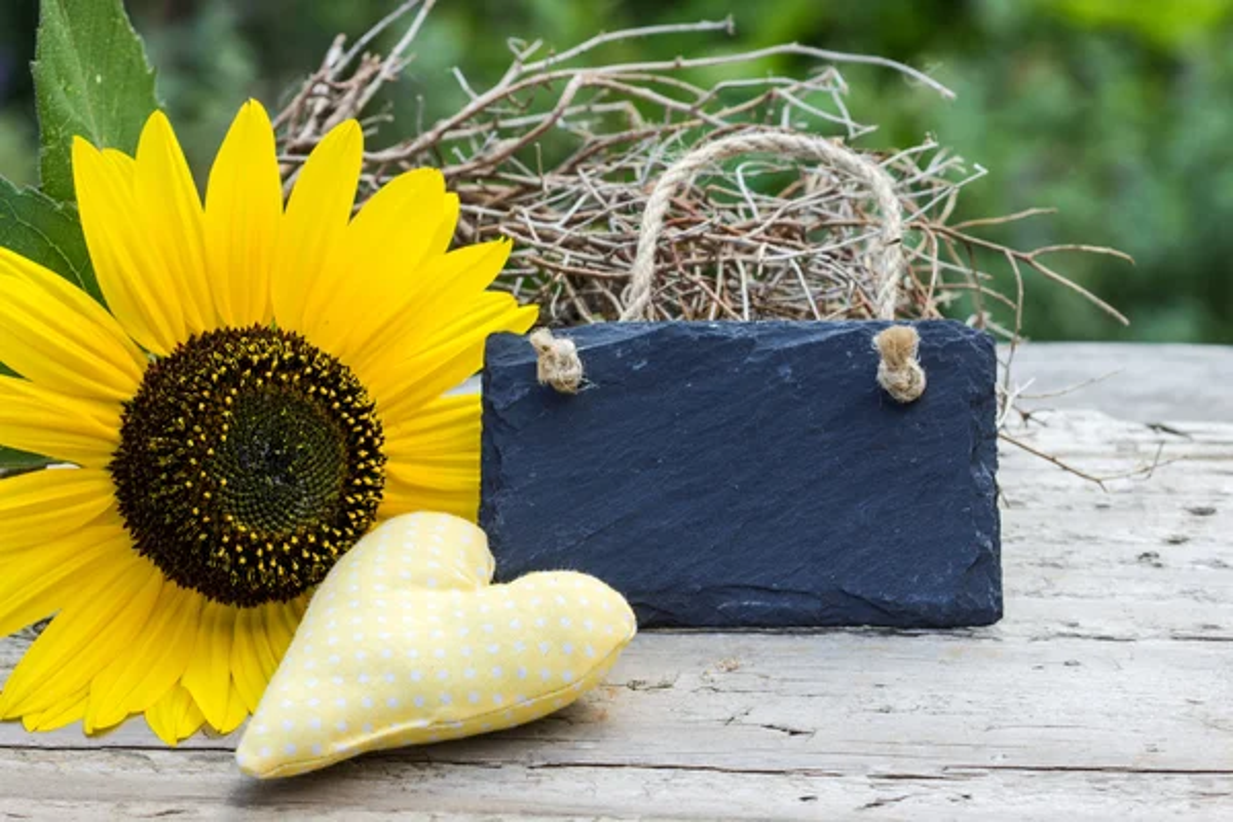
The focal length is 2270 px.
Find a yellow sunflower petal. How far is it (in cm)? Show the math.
Location: (243, 218)
Edges: (239, 325), (249, 101)
Size in pixels = sqrt((249 - 239)**2 + (325 - 101)**2) = 224 px
True size ~ 4.4 cm
Distance = focal length * true size / size in pixels = 2270 * 4.4 / 224 = 44.6 cm
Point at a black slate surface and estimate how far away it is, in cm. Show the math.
Location: (753, 473)
Edges: (486, 453), (995, 494)
Size in pixels = sqrt((995 - 486)**2 + (494 - 453)**2) = 511 px
True size ~ 10.6 cm
Distance = focal length * true size / size in pixels = 2270 * 10.6 / 511 = 47.1 cm
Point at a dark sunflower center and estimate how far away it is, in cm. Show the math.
Location: (247, 465)
Edges: (202, 592), (296, 335)
Size in pixels = sqrt((296 - 202)**2 + (592 - 335)**2) = 274 px
True size ~ 5.4 cm
Distance = focal length * true size / size in pixels = 2270 * 5.4 / 274 = 44.7 cm
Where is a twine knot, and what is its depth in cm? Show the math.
Location: (899, 362)
Edges: (894, 325), (907, 401)
Size in pixels = sqrt((907 - 894)**2 + (401 - 325)**2) = 77 px
True size ~ 1.6 cm
Distance = focal length * true size / size in pixels = 2270 * 1.6 / 77 = 47.2 cm
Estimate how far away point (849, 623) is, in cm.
47.3
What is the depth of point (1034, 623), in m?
0.477
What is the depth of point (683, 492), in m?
0.471
